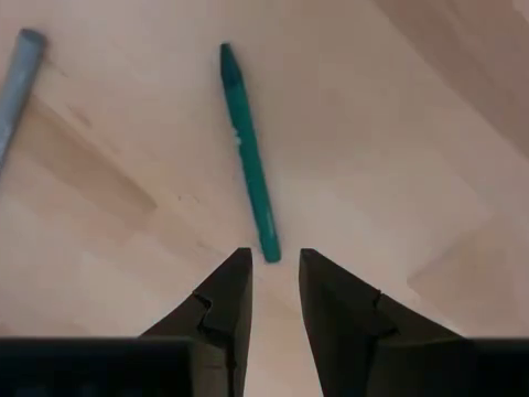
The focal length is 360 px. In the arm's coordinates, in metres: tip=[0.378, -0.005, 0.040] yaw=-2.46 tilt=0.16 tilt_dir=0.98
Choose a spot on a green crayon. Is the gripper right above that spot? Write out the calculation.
Green crayon: pixel (248, 149)
Spot straight below the gripper: (286, 204)
Gap right in the picture ≈ -0.015 m
Gap up in the picture ≈ 0.025 m
Picture right, in the arm's axes = (cos(yaw), sin(yaw)) = (cos(-2.46), sin(-2.46)) = (-0.777, -0.630)
Picture up, in the arm's axes = (-sin(yaw), cos(yaw)) = (0.630, -0.777)
Move = gap right · picture right + gap up · picture up = -0.015 · (-0.777, -0.630) + 0.025 · (0.630, -0.777) = (0.027, -0.010) m
New position = tip + move = (0.378, -0.005) + (0.027, -0.010) = (0.405, -0.015) m
Length of the move = √(0.027² + (-0.010)²) = 0.029 m
Lined up (within 0.02 m)? 0.029 ≥ 0.02, so no
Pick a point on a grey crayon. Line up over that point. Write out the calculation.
Grey crayon: pixel (0, 115)
Spot straight below the gripper: (286, 204)
Gap right in the picture ≈ -0.116 m
Gap up in the picture ≈ 0.035 m
Picture right, in the arm's axes = (cos(yaw), sin(yaw)) = (cos(-2.46), sin(-2.46)) = (-0.777, -0.630)
Picture up, in the arm's axes = (-sin(yaw), cos(yaw)) = (0.630, -0.777)
Move = gap right · picture right + gap up · picture up = -0.116 · (-0.777, -0.630) + 0.035 · (0.630, -0.777) = (0.112, 0.046) m
New position = tip + move = (0.378, -0.005) + (0.112, 0.046) = (0.490, 0.041) m
Length of the move = √(0.112² + 0.046²) = 0.121 m
Lined up already (within 0.02 m)? 0.121 ≥ 0.02, so no
